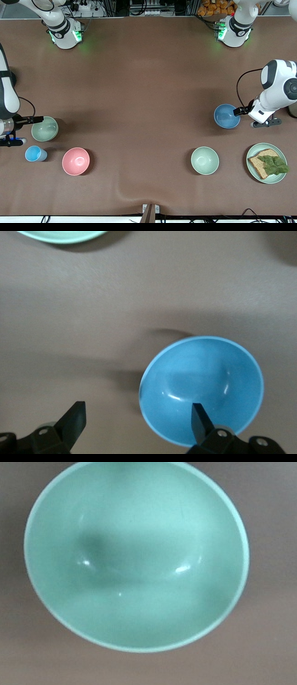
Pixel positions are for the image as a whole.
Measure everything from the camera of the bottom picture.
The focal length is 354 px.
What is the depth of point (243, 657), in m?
0.311
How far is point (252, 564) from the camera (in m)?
0.266
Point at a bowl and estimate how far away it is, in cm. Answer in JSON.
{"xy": [136, 549], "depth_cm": 26.0}
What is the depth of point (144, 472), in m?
0.219
